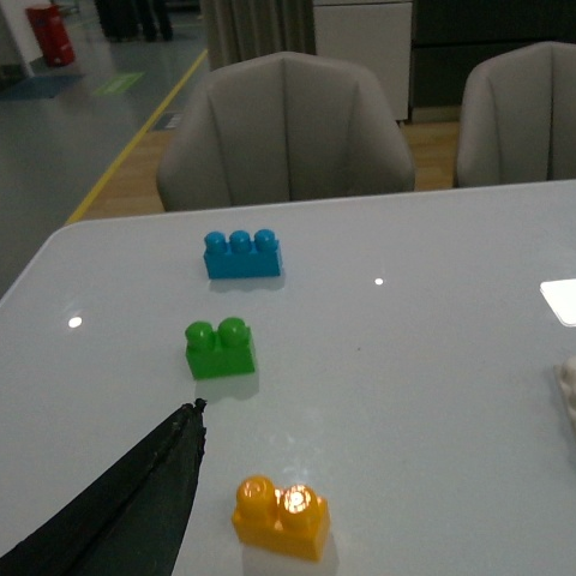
Question: What's the forward offset of the block at pixel 287,522 from the fingertips along the tool axis, in m? Format: JSON
Answer: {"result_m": 0.126}

Question: in gripper frame, up/down to the block at pixel 287,522, in m? Format: JSON Use signs: + is up.
Answer: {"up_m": -0.226}

Question: Horizontal alignment with the block at pixel 287,522 requires moving which way, left or right? Format: JSON
Answer: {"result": "left"}

